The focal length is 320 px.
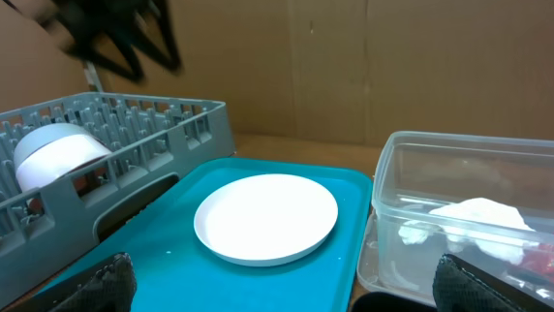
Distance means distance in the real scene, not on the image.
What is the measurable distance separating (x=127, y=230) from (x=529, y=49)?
63.2cm

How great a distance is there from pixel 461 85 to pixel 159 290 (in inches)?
21.03

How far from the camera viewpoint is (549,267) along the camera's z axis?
0.750ft

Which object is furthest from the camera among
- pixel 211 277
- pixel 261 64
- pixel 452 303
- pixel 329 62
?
pixel 261 64

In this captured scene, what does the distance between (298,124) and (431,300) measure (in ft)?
1.493

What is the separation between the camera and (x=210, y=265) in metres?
0.361

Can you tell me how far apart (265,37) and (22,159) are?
1.474 feet

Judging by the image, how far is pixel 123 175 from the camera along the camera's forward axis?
0.465 metres

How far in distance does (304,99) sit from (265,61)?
0.113 m

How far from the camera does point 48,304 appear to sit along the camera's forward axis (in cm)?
6.4

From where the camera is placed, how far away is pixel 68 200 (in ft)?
1.317

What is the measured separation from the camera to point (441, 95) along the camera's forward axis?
533 millimetres

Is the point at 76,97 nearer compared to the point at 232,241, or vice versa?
the point at 232,241

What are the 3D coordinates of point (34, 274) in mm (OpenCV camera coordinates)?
(-284, 139, 371)

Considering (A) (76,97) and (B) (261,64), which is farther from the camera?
(A) (76,97)

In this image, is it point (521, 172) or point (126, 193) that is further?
point (126, 193)

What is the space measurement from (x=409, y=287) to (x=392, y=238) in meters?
0.059

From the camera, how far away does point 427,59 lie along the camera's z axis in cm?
51.8

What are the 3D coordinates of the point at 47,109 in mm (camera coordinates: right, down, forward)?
(-587, -118, 808)

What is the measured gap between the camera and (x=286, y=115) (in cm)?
68.7

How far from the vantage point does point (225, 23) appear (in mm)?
658

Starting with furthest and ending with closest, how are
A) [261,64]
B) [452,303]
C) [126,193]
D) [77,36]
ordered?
[261,64] > [126,193] > [77,36] > [452,303]

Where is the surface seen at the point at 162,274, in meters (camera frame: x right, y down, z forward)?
(-0.128, 0.133, 0.353)
